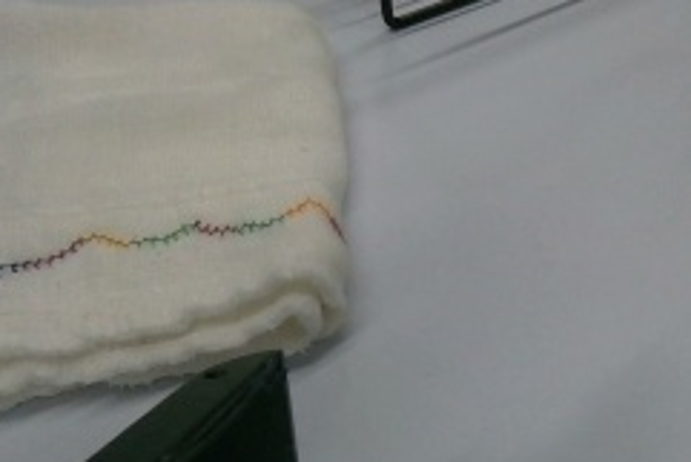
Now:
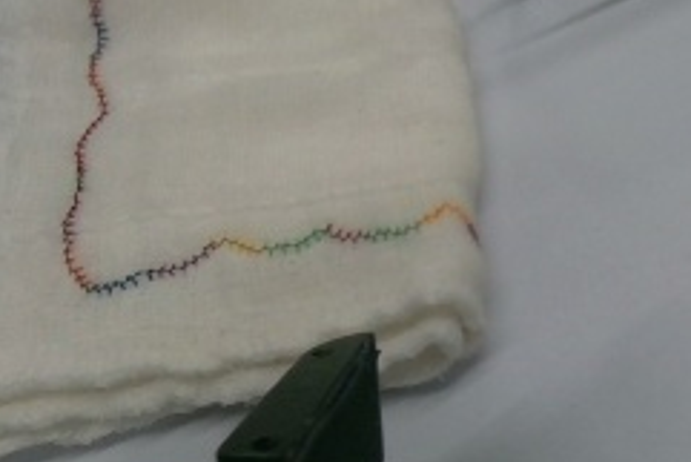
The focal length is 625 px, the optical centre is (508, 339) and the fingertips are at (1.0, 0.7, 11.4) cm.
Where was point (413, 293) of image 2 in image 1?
[272, 271]
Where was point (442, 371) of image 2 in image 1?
[305, 346]
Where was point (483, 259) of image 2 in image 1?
[343, 246]
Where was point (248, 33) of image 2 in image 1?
[126, 58]
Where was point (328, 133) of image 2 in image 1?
[200, 143]
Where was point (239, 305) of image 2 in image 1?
[104, 291]
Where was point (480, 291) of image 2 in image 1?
[339, 271]
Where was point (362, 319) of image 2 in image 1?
[225, 297]
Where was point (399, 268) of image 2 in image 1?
[262, 254]
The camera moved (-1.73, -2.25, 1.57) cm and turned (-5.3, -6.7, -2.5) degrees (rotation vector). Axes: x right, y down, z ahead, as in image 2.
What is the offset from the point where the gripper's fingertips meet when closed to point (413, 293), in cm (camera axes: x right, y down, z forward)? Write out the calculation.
Same point in image 1: (272, 271)
Lens distortion: small
Corrected for the turn = (272, 271) rotated by (5.3, 6.7, 2.5) degrees = (354, 207)
Shift in y = 207 - 293 = -86 px
Pixels from centre = 207 - 339 = -132 px
Depth = (focal length * move down - pixels from centre * move ahead) / shift = (625 * (-2.25) - (-132) * 1.57) / (-86) = (-1406.25 - (-207.24)) / (-86) = -1199.01 / (-86) = 13.9 cm
Right of the camera = (x - centre x) * depth / focal length = (413 - 508) * 13.9 / 625 = -2.1 cm
Down from the camera = (y - centre y) * depth / focal length = (293 - 339) * 13.9 / 625 = -1.0 cm
From the fingertips = (right, down, depth) - fingertips = (-2.1, -1.0, 13.9) - (1.0, 0.7, 11.4) = (-3.1, -1.7, 2.5) cm
Would the fingertips close on that exact spot? no
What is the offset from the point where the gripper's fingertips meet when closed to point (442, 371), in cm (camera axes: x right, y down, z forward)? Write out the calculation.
Same point in image 1: (305, 346)
Lens distortion: small
Corrected for the turn = (305, 346) rotated by (5.3, 6.7, 2.5) degrees = (384, 282)
Shift in y = 282 - 371 = -89 px
Pixels from centre = 282 - 339 = -57 px
Depth = (focal length * move down - pixels from centre * move ahead) / shift = (625 * (-2.25) - (-57) * 1.57) / (-89) = (-1406.25 - (-89.49)) / (-89) = -1316.76 / (-89) = 14.8 cm
Right of the camera = (x - centre x) * depth / focal length = (442 - 508) * 14.8 / 625 = -1.6 cm
Down from the camera = (y - centre y) * depth / focal length = (371 - 339) * 14.8 / 625 = 0.8 cm
From the fingertips = (right, down, depth) - fingertips = (-1.6, 0.8, 14.8) - (1.0, 0.7, 11.4) = (-2.6, 0.1, 3.4) cm
Would the fingertips close on that exact spot? no
